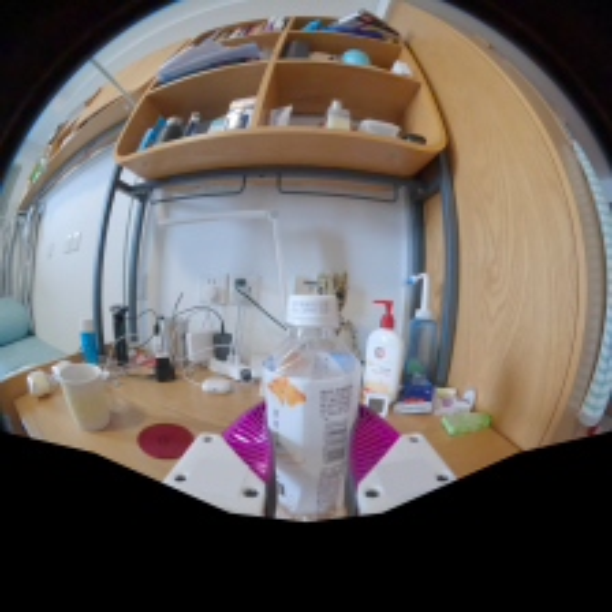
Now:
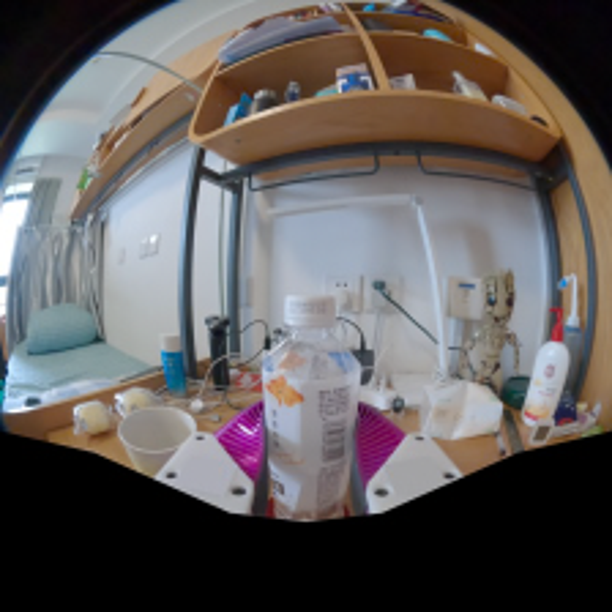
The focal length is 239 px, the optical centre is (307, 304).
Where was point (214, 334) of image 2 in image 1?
[116, 319]
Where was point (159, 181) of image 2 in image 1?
[88, 181]
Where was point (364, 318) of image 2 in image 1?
[229, 309]
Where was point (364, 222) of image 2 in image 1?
[234, 231]
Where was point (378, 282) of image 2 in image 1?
[239, 280]
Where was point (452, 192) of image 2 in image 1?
[313, 206]
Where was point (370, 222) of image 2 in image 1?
[239, 231]
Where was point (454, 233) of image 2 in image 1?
[309, 240]
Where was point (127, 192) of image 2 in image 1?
[61, 188]
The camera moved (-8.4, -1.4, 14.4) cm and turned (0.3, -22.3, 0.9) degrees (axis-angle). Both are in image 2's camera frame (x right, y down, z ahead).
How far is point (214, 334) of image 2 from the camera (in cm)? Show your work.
Same point in image 1: (116, 319)
Lens distortion: too large to triangulate
Depth by eye ≈ 44.8 cm
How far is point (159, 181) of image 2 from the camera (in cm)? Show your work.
Same point in image 1: (88, 181)
Lens distortion: too large to triangulate
Depth by eye ≈ 81.3 cm
